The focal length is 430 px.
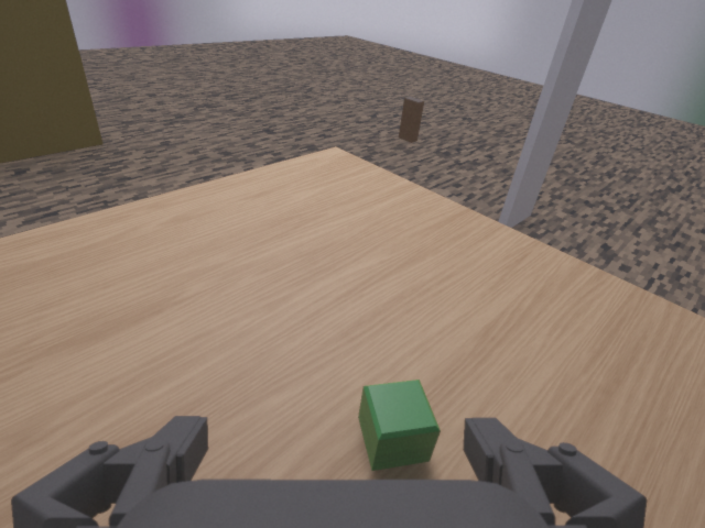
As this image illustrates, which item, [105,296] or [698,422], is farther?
[105,296]

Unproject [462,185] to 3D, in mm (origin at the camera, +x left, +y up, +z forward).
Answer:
(-547, 393, 2143)

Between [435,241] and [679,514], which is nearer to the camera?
[679,514]

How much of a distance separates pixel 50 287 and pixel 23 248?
0.153 feet

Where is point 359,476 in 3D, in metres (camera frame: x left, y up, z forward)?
(-0.003, -0.078, 0.158)

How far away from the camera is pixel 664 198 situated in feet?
7.33

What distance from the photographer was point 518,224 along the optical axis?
6.099 feet

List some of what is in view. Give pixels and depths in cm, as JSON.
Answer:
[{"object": "block", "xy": [397, 425], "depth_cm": 15.0}]

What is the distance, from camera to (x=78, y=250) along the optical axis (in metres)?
0.25

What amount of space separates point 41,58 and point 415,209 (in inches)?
86.12

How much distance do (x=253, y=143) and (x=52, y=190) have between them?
38.52 inches

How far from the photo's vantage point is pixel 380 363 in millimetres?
202

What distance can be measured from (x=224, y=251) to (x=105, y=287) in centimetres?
6.7

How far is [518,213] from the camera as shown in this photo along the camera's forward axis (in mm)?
1802

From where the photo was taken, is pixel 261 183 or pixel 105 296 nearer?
pixel 105 296

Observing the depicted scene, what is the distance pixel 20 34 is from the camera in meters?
1.74

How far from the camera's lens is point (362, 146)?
2452 mm

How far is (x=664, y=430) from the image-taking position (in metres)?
0.19
